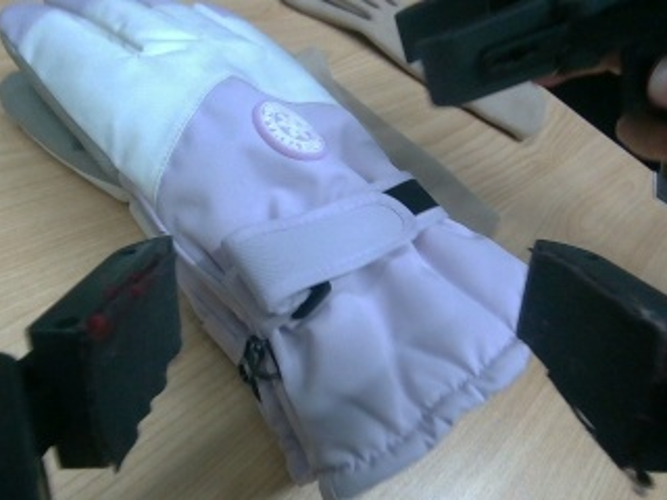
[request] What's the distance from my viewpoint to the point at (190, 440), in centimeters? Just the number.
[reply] 16.5
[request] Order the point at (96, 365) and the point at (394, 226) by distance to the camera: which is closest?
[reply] point at (96, 365)
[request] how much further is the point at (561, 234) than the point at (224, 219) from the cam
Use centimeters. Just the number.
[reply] 16.3
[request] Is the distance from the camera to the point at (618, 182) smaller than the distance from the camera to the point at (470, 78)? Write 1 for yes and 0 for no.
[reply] 0
